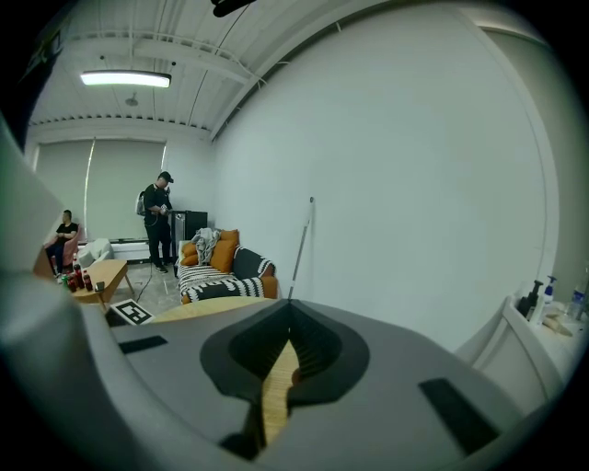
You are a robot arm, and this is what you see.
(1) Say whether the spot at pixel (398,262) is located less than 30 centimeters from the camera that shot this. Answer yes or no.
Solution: no
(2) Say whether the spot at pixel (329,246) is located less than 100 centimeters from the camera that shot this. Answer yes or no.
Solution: yes
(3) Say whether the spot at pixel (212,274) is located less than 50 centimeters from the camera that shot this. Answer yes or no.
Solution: no
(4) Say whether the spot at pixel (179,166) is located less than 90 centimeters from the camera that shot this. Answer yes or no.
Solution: no
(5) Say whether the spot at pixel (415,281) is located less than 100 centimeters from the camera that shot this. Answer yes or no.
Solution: yes
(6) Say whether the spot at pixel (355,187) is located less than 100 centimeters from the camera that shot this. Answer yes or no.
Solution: yes
